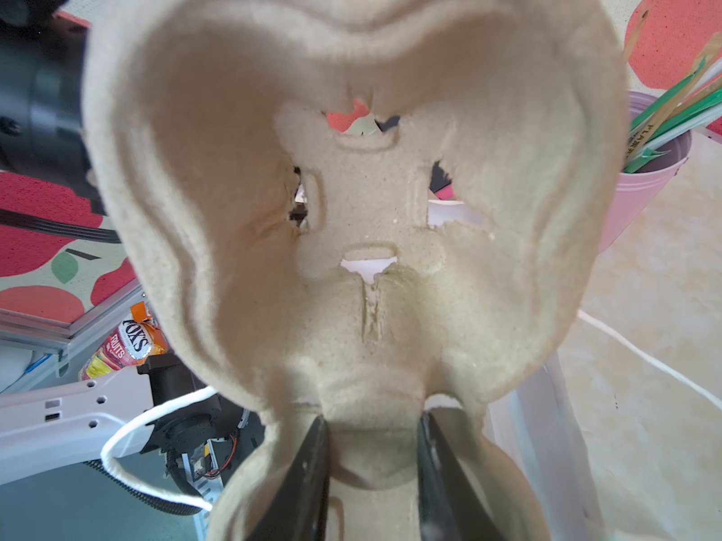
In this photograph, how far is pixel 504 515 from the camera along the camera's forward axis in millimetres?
87

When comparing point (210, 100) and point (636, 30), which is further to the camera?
point (636, 30)

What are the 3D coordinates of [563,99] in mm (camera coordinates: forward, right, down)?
(56, 40, -31)

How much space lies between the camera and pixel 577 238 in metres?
0.065

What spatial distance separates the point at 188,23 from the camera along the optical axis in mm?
50

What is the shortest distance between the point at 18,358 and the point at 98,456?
1.486 ft

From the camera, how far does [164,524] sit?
0.402m

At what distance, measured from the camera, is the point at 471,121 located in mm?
75

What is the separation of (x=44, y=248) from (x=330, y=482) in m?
0.606

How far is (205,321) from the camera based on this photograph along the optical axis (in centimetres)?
7.9

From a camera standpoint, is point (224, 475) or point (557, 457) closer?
point (557, 457)

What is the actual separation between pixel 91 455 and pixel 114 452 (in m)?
0.015

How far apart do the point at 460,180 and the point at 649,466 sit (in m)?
0.389

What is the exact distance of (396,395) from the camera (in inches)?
3.53

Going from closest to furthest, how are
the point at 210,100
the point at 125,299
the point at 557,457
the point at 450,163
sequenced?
the point at 210,100 → the point at 450,163 → the point at 557,457 → the point at 125,299

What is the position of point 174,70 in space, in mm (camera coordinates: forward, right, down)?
(54, -33, -34)

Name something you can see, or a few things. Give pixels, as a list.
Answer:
- pulp cup carrier [357, 187]

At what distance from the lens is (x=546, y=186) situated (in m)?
0.066
